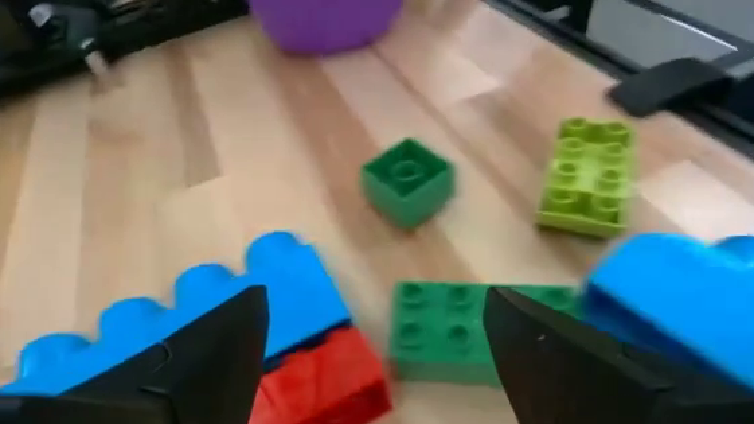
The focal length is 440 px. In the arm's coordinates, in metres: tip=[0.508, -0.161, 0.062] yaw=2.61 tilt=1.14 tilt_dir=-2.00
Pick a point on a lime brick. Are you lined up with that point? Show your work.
Lime brick: at (588, 175)
Going straight down, the gripper lands at: (408, 410)
Gap right in the image: about 0.087 m
Gap up in the image: about 0.083 m
Image right, in the arm's axes = (cos(yaw), sin(yaw)) = (cos(2.61), sin(2.61)) = (-0.862, 0.507)
Image up, in the arm's axes = (-sin(yaw), cos(yaw)) = (-0.507, -0.862)
Move = gap right * image right + gap up * image up = 0.087 * (-0.862, 0.507) + 0.083 * (-0.507, -0.862) = (-0.117, -0.027) m
Target = tip + move = (0.508, -0.161) + (-0.117, -0.027) = (0.391, -0.188) m
Length of the move = sqrt((-0.117)^2 + (-0.027)^2) = 0.120 m
Lined up (within 0.02 m)? 0.120 >= 0.02, so no
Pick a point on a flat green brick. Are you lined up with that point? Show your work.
Flat green brick: at (448, 329)
Going straight down, the gripper lands at: (408, 410)
Gap right in the image: about 0.018 m
Gap up in the image: about 0.019 m
Image right, in the arm's axes = (cos(yaw), sin(yaw)) = (cos(2.61), sin(2.61)) = (-0.862, 0.507)
Image up, in the arm's axes = (-sin(yaw), cos(yaw)) = (-0.507, -0.862)
Move = gap right * image right + gap up * image up = 0.018 * (-0.862, 0.507) + 0.019 * (-0.507, -0.862) = (-0.025, -0.007) m
Target = tip + move = (0.508, -0.161) + (-0.025, -0.007) = (0.483, -0.168) m
Length of the move = sqrt((-0.025)^2 + (-0.007)^2) = 0.026 m
Lined up (within 0.02 m)? 0.026 >= 0.02, so no
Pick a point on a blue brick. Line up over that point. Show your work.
Blue brick: at (299, 277)
Going straight down, the gripper lands at: (408, 410)
Gap right in the image: about -0.032 m
Gap up in the image: about 0.036 m
Image right, in the arm's axes = (cos(yaw), sin(yaw)) = (cos(2.61), sin(2.61)) = (-0.862, 0.507)
Image up, in the arm's axes = (-sin(yaw), cos(yaw)) = (-0.507, -0.862)
Move = gap right * image right + gap up * image up = -0.032 * (-0.862, 0.507) + 0.036 * (-0.507, -0.862) = (0.009, -0.047) m
Target = tip + move = (0.508, -0.161) + (0.009, -0.047) = (0.517, -0.208) m
Length of the move = sqrt(0.009^2 + (-0.047)^2) = 0.048 m
Lined up before moving (within 0.02 m)? 0.048 >= 0.02, so no
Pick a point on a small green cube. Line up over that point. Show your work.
Small green cube: at (409, 182)
Going straight down, the gripper lands at: (408, 410)
Gap right in the image: about 0.012 m
Gap up in the image: about 0.093 m
Image right, in the arm's axes = (cos(yaw), sin(yaw)) = (cos(2.61), sin(2.61)) = (-0.862, 0.507)
Image up, in the arm's axes = (-sin(yaw), cos(yaw)) = (-0.507, -0.862)
Move = gap right * image right + gap up * image up = 0.012 * (-0.862, 0.507) + 0.093 * (-0.507, -0.862) = (-0.057, -0.074) m
Target = tip + move = (0.508, -0.161) + (-0.057, -0.074) = (0.451, -0.235) m
Length of the move = sqrt((-0.057)^2 + (-0.074)^2) = 0.093 m
Lined up before moving (within 0.02 m)? 0.093 >= 0.02, so no
